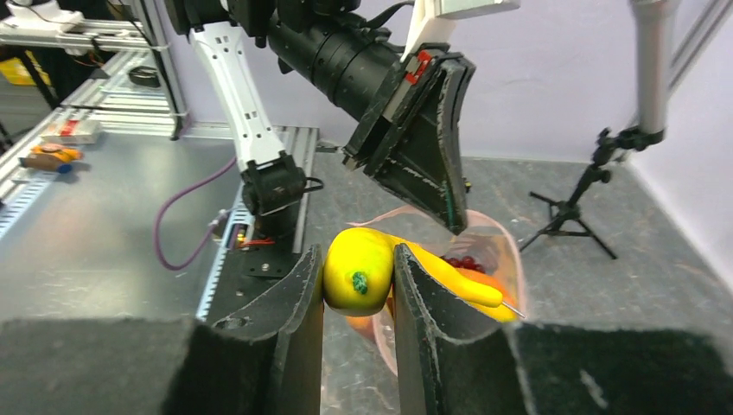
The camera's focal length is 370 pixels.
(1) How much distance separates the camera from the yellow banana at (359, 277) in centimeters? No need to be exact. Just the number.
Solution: 11
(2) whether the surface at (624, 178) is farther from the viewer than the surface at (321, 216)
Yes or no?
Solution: Yes
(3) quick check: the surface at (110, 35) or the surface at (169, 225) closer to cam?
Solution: surface at (169, 225)
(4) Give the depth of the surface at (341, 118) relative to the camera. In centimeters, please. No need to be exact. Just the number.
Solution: 84
